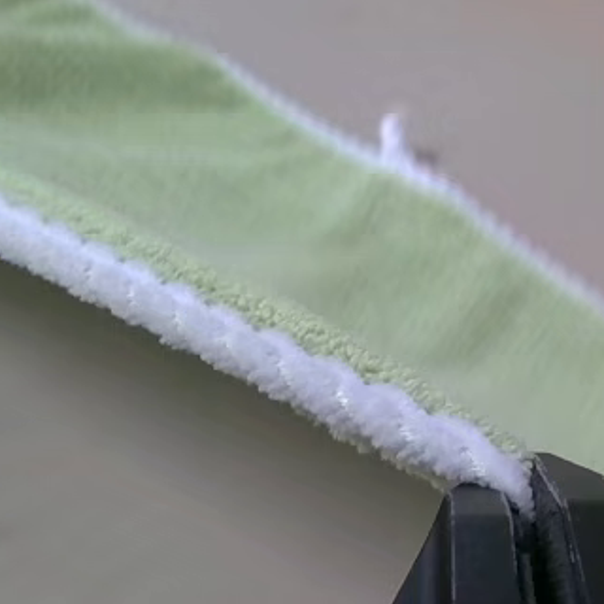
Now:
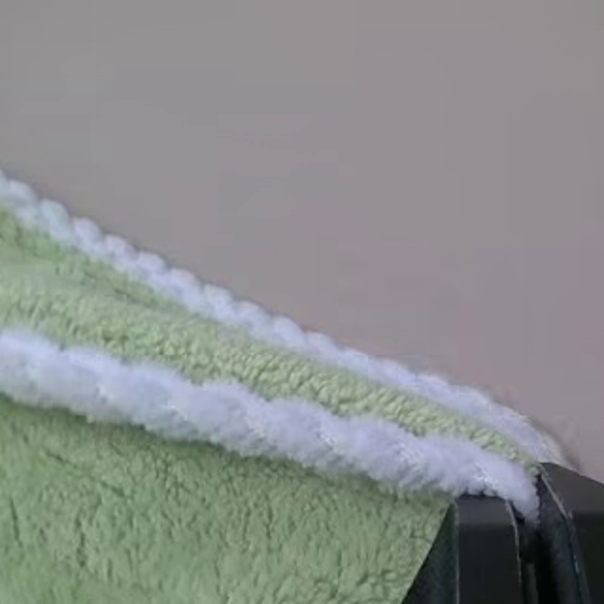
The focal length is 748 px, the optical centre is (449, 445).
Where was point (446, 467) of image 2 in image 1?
moved
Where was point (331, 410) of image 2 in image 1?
moved
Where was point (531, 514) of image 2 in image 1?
moved
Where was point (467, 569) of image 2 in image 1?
on the gripper
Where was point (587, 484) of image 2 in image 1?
on the gripper
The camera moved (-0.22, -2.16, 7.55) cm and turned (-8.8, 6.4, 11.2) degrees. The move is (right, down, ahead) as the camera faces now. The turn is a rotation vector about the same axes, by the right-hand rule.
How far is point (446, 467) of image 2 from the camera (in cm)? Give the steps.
Same point in image 1: it moved, so can't triangulate
Depth by eye ≈ 9.0 cm
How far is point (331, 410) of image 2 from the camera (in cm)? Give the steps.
Same point in image 1: it moved, so can't triangulate
Depth by eye ≈ 9.9 cm
